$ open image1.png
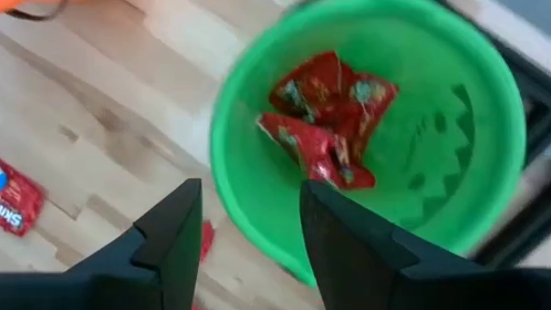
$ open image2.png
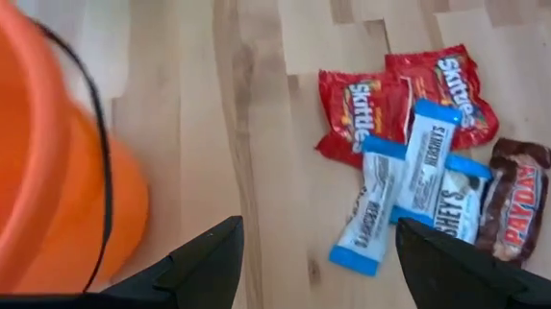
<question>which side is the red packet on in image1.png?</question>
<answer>left</answer>
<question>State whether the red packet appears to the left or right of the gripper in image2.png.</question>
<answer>right</answer>
